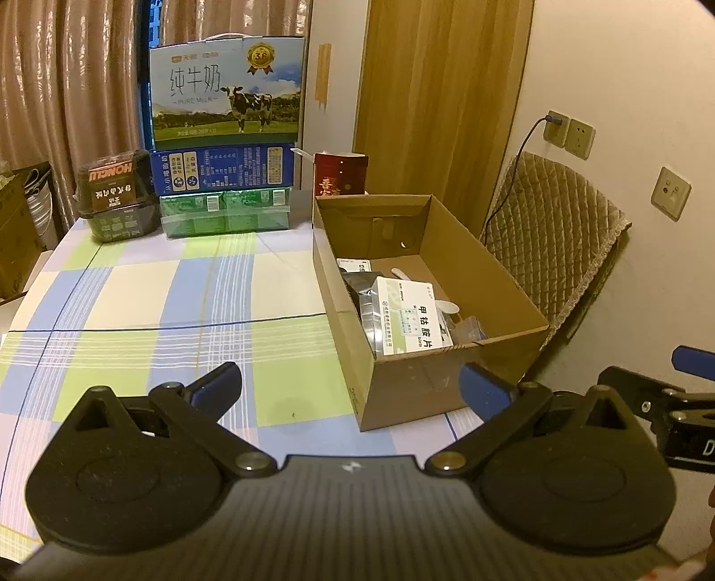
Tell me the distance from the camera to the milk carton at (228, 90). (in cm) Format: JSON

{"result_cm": 47}

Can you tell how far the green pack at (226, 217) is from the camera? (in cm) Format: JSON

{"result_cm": 61}

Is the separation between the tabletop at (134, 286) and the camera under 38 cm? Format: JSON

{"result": false}

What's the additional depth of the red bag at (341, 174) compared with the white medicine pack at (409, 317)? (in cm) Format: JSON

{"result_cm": 24}

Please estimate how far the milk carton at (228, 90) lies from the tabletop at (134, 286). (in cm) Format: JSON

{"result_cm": 37}

